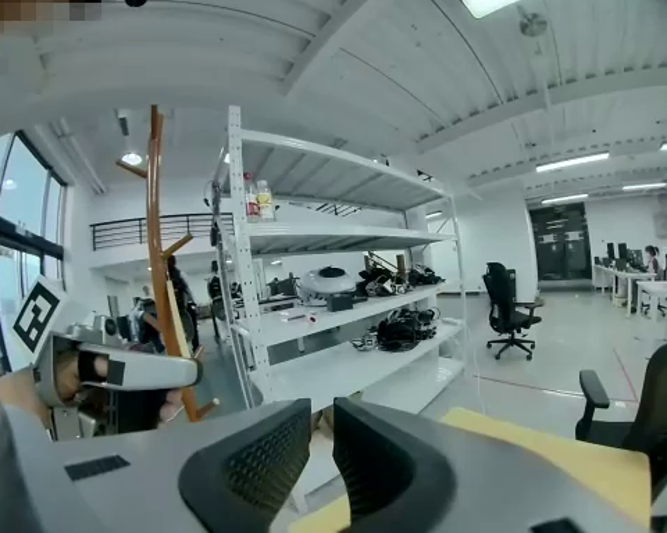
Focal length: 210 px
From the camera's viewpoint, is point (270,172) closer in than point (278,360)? Yes.
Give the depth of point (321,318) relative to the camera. Approx. 0.890 m.
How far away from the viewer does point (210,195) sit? Approx. 1.182 m.
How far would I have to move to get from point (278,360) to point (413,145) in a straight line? Approx. 3.456 m.
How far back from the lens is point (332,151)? Approx. 1.048 m.
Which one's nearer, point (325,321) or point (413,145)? Point (325,321).
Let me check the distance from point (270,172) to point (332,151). Approx. 0.377 m.
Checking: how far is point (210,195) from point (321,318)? Approx. 1.032 m.
